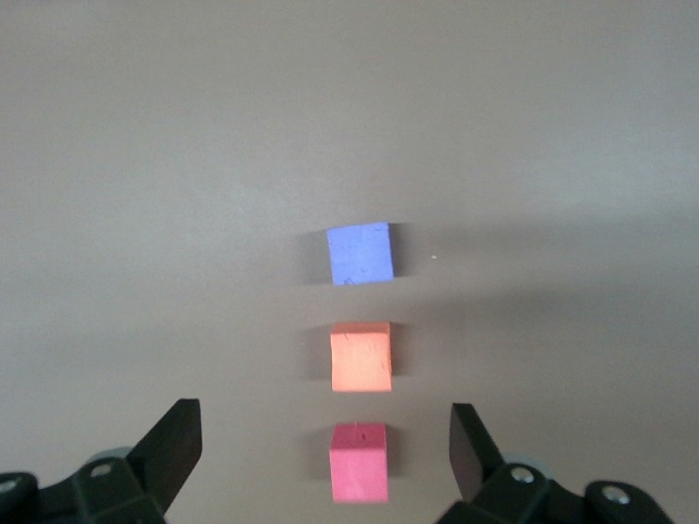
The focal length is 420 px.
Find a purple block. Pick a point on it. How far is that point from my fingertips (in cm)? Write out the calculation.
Where the fingertips would meet: at (326, 426), depth ≈ 16.4 cm
Purple block: at (360, 248), depth ≈ 42.5 cm
Ahead = object depth - fingertip depth = 42.5 - 16.4 = 26.1 cm
Right of the fingertips ≈ 1.8 cm
Down from the fingertips ≈ -8.1 cm
Distance = √(ahead² + right² + down²) = √(26.1² + 1.8² + (-8.1)²) = 27.4 cm
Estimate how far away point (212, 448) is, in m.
0.52
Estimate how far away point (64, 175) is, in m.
0.50
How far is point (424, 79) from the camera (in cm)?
45.9
